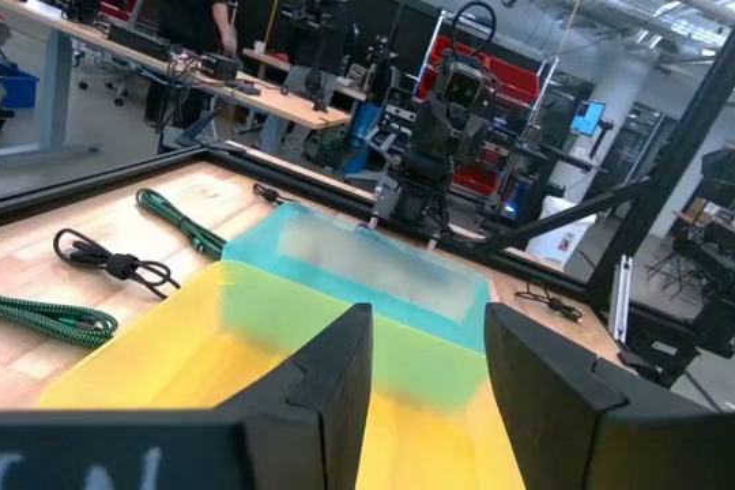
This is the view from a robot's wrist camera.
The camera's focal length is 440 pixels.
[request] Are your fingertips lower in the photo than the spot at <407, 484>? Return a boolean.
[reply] False
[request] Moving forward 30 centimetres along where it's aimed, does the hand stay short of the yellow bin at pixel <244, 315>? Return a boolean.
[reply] False
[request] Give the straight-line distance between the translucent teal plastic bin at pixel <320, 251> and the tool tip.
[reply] Around 44.3 centimetres
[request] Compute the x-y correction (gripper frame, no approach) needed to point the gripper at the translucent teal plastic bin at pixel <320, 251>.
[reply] 9.9 centimetres left, 13.2 centimetres down
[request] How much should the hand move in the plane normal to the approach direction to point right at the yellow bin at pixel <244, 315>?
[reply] 13.2 centimetres left, 11.9 centimetres down
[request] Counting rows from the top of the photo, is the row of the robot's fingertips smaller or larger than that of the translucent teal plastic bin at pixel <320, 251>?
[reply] Larger
